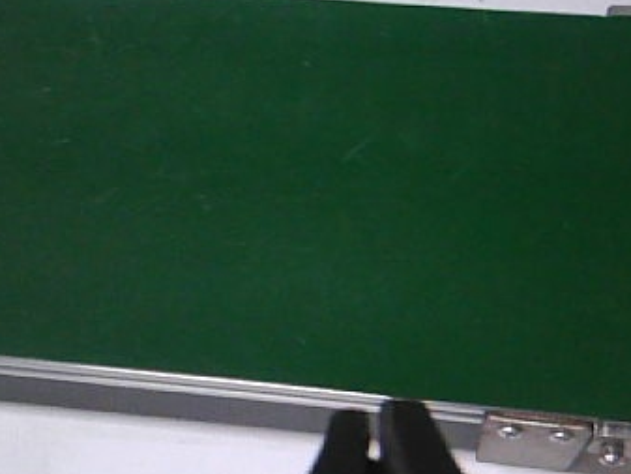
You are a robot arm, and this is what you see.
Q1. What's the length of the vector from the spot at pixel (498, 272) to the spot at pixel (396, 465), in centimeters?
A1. 21.0 cm or so.

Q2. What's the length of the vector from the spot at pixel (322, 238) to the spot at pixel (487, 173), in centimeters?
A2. 6.1 cm or so.

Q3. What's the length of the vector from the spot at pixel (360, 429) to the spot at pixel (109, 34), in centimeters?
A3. 27.8 cm or so.

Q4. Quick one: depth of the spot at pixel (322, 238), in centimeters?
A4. 31.1 cm, roughly.

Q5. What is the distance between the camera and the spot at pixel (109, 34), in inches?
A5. About 13.8 in from the camera.

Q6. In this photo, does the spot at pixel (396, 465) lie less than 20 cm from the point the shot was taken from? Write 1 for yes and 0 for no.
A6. 1

